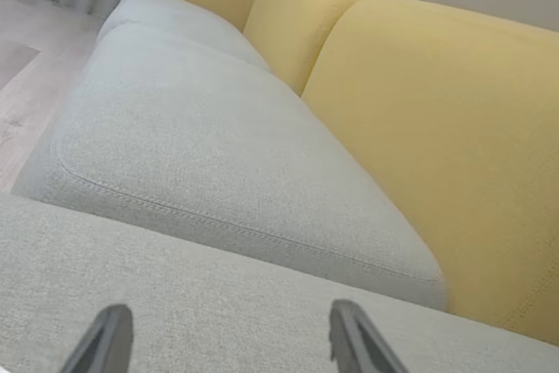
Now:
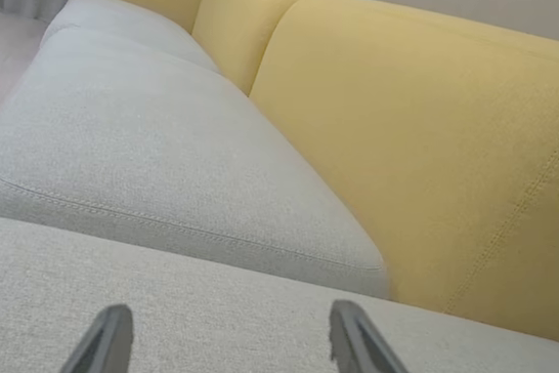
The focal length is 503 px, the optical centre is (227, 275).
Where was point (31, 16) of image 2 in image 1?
[85, 11]
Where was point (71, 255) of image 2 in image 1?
[145, 252]
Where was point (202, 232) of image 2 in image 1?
[262, 233]
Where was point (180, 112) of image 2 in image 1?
[239, 111]
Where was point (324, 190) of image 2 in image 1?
[380, 196]
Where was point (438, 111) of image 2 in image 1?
[507, 121]
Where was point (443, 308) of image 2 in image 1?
[502, 325]
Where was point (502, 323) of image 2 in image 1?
out of view
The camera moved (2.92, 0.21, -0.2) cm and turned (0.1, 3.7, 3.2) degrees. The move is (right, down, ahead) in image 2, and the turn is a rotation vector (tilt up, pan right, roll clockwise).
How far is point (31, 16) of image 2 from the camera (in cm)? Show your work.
Same point in image 1: (85, 11)
Lens distortion: small
Corrected for the turn = (85, 11) rotated by (-0.1, -3.7, -3.2) degrees = (34, 16)
Parallax in x = 34 − 31 = 3 px, too small to triangulate
Estimated depth ≈ 317.4 cm
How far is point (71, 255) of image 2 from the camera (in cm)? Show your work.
Same point in image 1: (145, 252)
Lens distortion: small
Corrected for the turn = (145, 252) rotated by (-0.1, -3.7, -3.2) degrees = (110, 258)
Parallax in x = 110 − 71 = 39 px
Pixels from centre = 110 − 227 = -117 px
Depth = (focal length × move right − pixels from centre × move ahead) / parallax = (503 × 2.92 − (-117) × (-0.2)) / 39 = (1468.76 − 23.4) / 39 = 1445.36 / 39 = 37.1 cm
